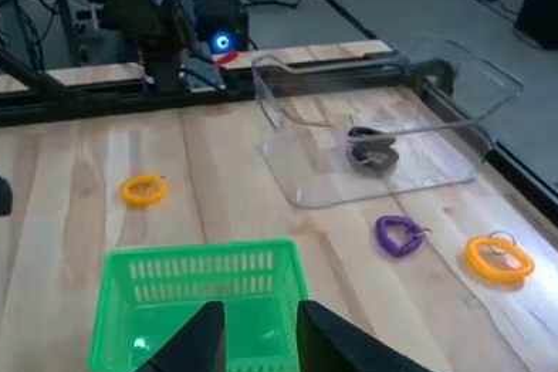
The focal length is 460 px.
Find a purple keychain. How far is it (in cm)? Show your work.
Location: (388, 222)
Edges: (376, 223), (418, 247)
Apparent size = √((418 − 376)² + (247 − 223)²) = 48 px
Physical size ≈ 4.6 cm
Depth = focal length × physical size ÷ apparent size = 460 × 4.6 ÷ 48 = 44.1 cm
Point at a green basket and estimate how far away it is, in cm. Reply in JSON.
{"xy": [163, 279], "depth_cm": 38.5}
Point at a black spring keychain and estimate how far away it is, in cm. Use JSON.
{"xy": [372, 155], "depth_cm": 45.7}
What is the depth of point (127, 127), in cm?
63.5
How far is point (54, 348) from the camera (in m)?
0.372
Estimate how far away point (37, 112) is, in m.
0.646
